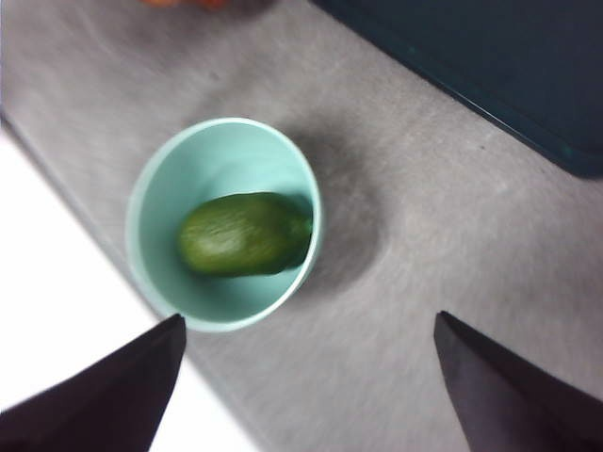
Between the spot at (x=102, y=287) and the bowl @ (x=188, y=161), the one that lies farther from the camera is the spot at (x=102, y=287).
From the camera's viewpoint, the farther of the spot at (x=356, y=405) and the spot at (x=50, y=425) is the spot at (x=356, y=405).
Along the camera's viewing axis, the spot at (x=545, y=82) is 24 centimeters out.
From where the picture was taken, the spot at (x=272, y=370) is about 28 centimeters away.
